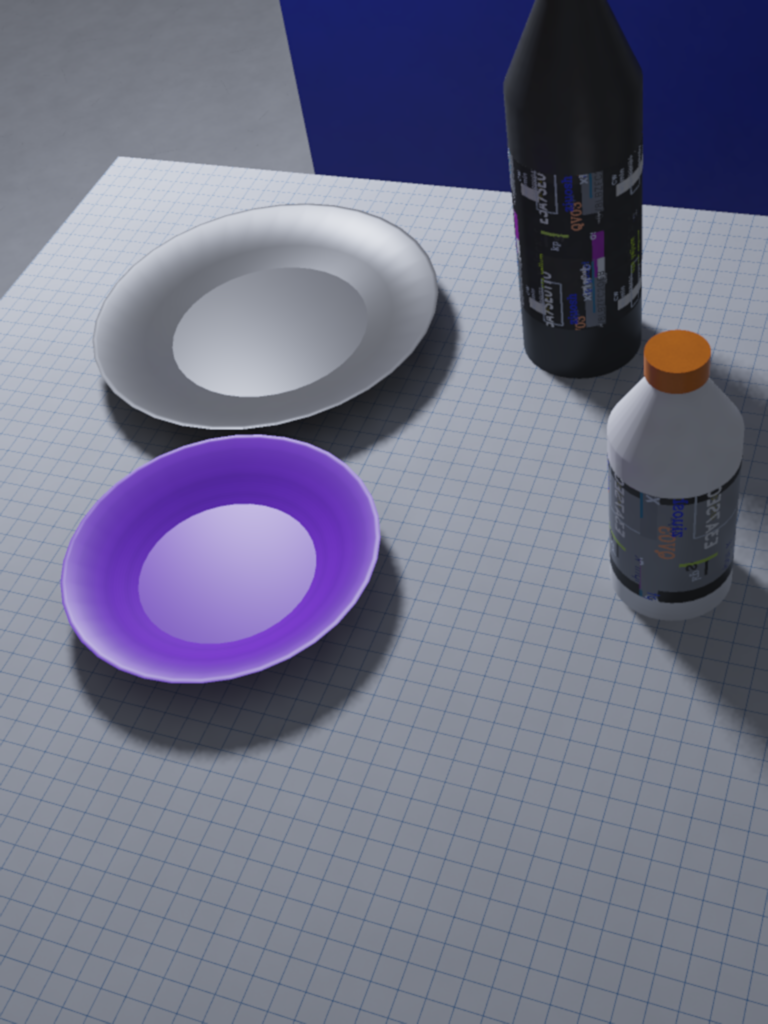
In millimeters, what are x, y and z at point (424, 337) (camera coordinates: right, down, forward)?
(27, -117, 887)

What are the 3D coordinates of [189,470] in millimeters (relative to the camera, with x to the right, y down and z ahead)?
(-118, -25, 808)

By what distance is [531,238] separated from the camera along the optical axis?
2.546ft

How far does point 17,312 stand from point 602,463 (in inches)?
17.81

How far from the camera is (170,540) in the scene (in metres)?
0.788

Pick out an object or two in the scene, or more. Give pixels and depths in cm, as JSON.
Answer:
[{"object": "bottle", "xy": [674, 483], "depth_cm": 62.6}]

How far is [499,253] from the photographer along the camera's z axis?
0.938m

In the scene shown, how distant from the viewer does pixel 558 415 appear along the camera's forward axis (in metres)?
0.820

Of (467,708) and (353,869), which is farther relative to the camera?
(467,708)

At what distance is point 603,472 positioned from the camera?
78.2cm

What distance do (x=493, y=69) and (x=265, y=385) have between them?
596 mm

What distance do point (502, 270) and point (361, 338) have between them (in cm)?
11.6

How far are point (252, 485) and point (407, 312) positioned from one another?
0.171 meters

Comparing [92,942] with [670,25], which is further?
[670,25]

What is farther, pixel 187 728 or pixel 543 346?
pixel 543 346

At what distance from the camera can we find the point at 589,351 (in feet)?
2.697

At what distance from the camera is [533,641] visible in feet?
2.318

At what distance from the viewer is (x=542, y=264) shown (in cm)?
78.4
